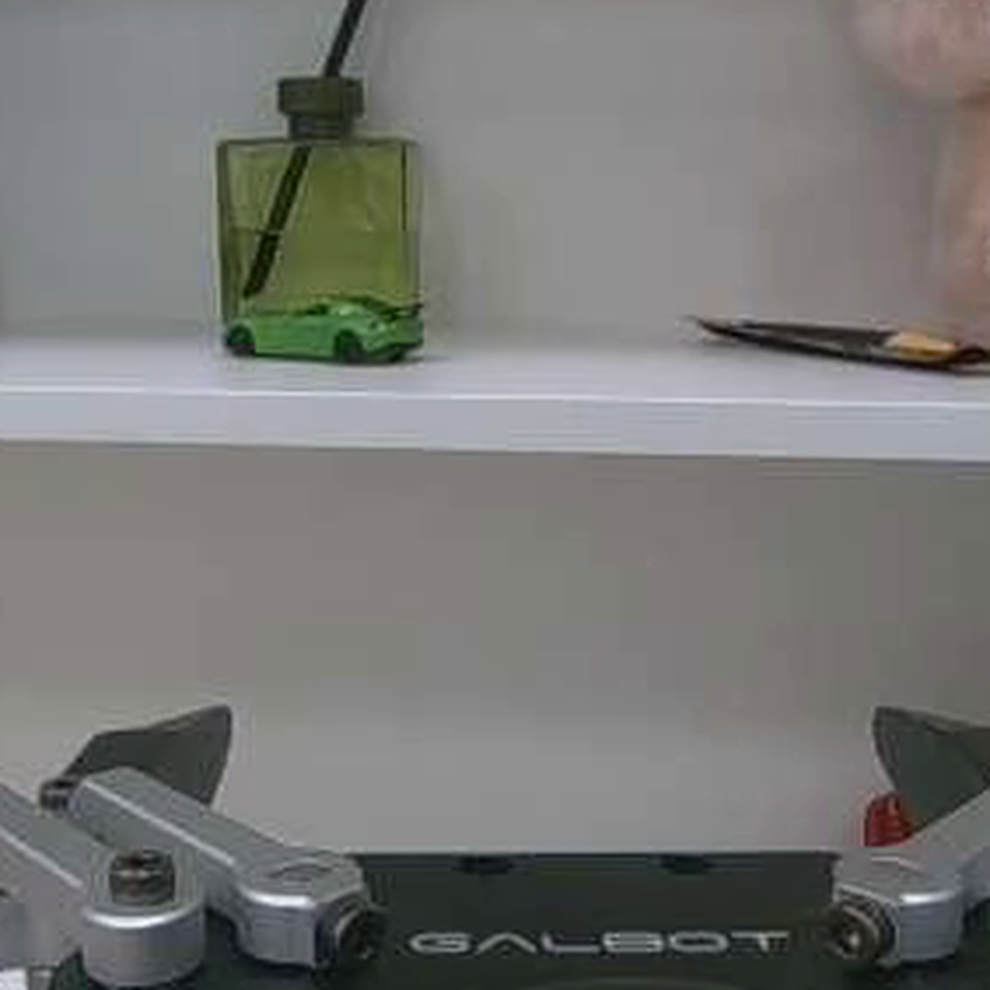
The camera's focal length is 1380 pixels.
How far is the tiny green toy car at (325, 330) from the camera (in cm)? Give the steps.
Physical span ≈ 7.3 cm
Opposite edges: (229, 330), (421, 330)
Apparent span = 421 − 229 = 192 px
Distance from the camera = focal length × physical span / apparent span = 1380 × 7.3 / 192 = 52.5 cm
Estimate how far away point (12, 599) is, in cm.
72.5
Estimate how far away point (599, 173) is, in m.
0.66
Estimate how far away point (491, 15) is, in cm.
65.0
